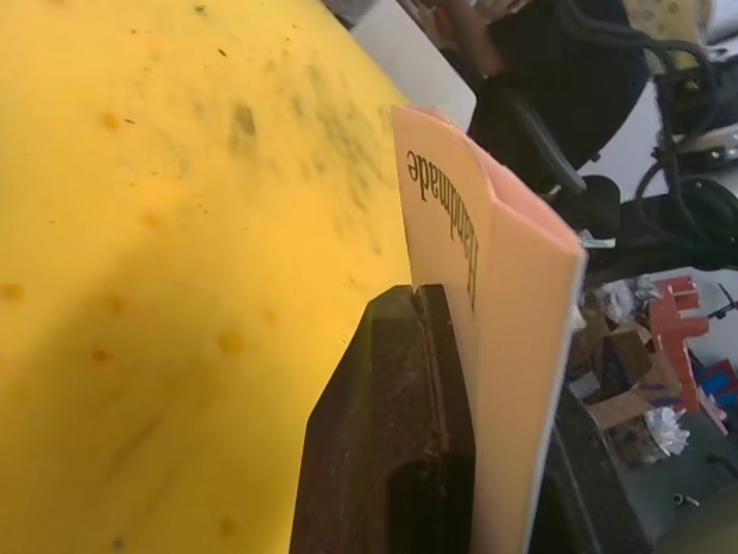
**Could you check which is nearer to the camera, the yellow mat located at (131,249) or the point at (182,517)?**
the point at (182,517)

